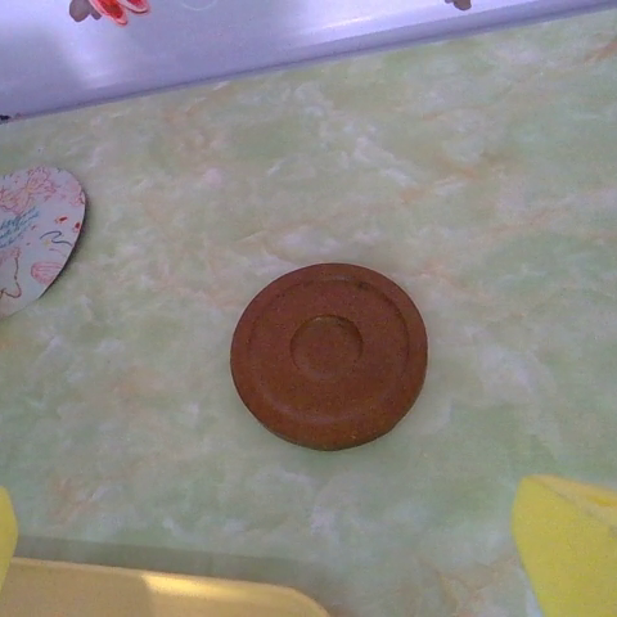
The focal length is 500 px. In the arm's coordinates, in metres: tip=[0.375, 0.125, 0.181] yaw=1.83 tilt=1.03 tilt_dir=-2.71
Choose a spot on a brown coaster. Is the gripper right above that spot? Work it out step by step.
Brown coaster: pixel (330, 341)
Going straight down, the gripper lands at: (361, 578)
Error right in the picture ≈ -0.001 m
Error up in the picture ≈ 0.118 m
Picture right, in the arm's axes = (cos(yaw), sin(yaw)) = (cos(1.83), sin(1.83)) = (-0.256, 0.967)
Picture up, in the arm's axes = (-sin(yaw), cos(yaw)) = (-0.967, -0.256)
Move = error right * picture right + error up * picture up = -0.001 * (-0.256, 0.967) + 0.118 * (-0.967, -0.256) = (-0.114, -0.031) m
New position = tip + move = (0.375, 0.125) + (-0.114, -0.031) = (0.261, 0.094) m
Length of the move = sqrt((-0.114)^2 + (-0.031)^2) = 0.118 m
Lined up (within 0.02 m)? 0.118 >= 0.02, so no
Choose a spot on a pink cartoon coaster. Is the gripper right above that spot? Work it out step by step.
Pink cartoon coaster: pixel (8, 238)
Going straight down, the gripper lands at: (361, 578)
Error right in the picture ≈ -0.254 m
Error up in the picture ≈ 0.256 m
Picture right, in the arm's axes = (cos(yaw), sin(yaw)) = (cos(1.83), sin(1.83)) = (-0.256, 0.967)
Picture up, in the arm's axes = (-sin(yaw), cos(yaw)) = (-0.967, -0.256)
Move = error right * picture right + error up * picture up = -0.254 * (-0.256, 0.967) + 0.256 * (-0.967, -0.256) = (-0.183, -0.311) m
New position = tip + move = (0.375, 0.125) + (-0.183, -0.311) = (0.192, -0.186) m
Length of the move = sqrt((-0.183)^2 + (-0.311)^2) = 0.361 m
Lined up (within 0.02 m)? 0.361 >= 0.02, so no
